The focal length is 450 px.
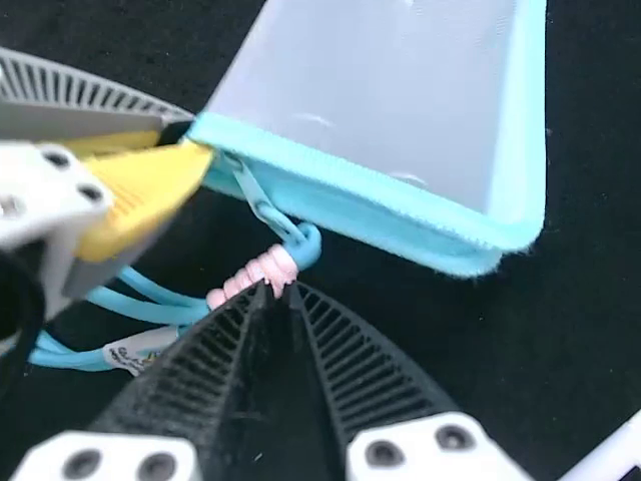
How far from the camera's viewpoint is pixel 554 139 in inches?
9.05

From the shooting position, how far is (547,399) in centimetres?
19.1

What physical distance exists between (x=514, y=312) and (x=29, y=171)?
0.616 ft

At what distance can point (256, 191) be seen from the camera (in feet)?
0.52

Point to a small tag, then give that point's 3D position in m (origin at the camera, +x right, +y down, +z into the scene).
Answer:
[129, 351], at (-0.071, 0.044, 0.174)

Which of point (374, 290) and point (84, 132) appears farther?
point (374, 290)

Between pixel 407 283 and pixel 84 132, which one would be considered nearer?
pixel 84 132

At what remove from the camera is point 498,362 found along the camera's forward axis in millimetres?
194

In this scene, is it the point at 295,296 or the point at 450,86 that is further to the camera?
the point at 450,86

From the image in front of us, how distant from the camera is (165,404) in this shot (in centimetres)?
8.4

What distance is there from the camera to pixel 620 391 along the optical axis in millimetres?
194

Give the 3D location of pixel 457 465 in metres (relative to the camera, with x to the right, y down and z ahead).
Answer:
(0.022, 0.036, 0.072)

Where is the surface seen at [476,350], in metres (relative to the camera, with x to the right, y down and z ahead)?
(0.069, 0.048, 0.194)

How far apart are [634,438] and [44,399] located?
0.778 feet

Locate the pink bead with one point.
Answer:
(251, 278)

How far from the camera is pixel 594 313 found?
203 mm

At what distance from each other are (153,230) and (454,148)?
0.484 ft

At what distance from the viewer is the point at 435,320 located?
19.7 centimetres

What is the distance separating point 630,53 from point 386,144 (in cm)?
15.7
